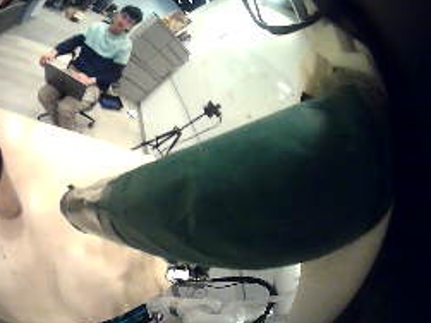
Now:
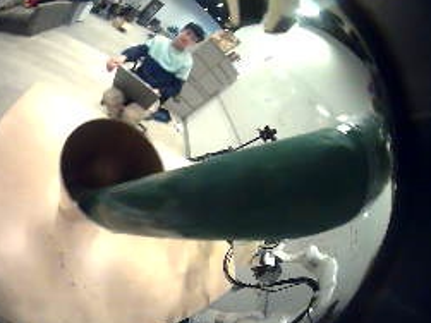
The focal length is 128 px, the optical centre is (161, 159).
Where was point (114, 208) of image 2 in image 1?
on the gripper
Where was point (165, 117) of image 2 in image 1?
[116, 104]
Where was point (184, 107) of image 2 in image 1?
[137, 92]
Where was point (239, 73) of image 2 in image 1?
[191, 52]
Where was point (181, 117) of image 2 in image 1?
[135, 102]
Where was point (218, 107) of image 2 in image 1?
[171, 88]
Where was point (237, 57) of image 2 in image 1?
[189, 37]
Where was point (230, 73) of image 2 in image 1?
[182, 53]
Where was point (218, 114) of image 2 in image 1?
[171, 95]
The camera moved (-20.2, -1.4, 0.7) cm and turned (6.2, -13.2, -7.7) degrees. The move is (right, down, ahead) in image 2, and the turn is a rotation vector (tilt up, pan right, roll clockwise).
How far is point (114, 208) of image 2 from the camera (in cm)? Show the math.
In image 1: it moves with the camera, so can't triangulate
Estimated depth ≈ 6.5 cm
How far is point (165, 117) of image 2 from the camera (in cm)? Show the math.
In image 1: (116, 104)
Lens distortion: too large to triangulate
Estimated depth ≈ 198.3 cm
